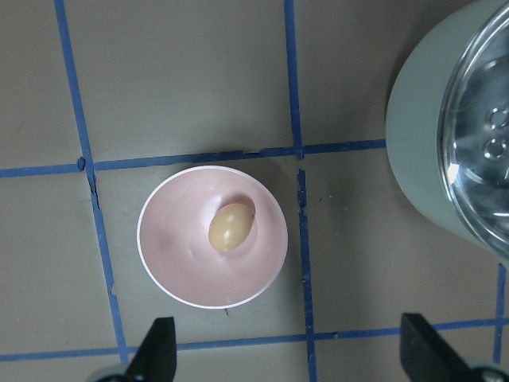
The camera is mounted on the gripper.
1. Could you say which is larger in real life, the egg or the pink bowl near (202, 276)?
pink bowl
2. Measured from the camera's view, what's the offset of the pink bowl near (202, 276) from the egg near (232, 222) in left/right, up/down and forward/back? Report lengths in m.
left by 0.032, then down by 0.056, then forward by 0.004
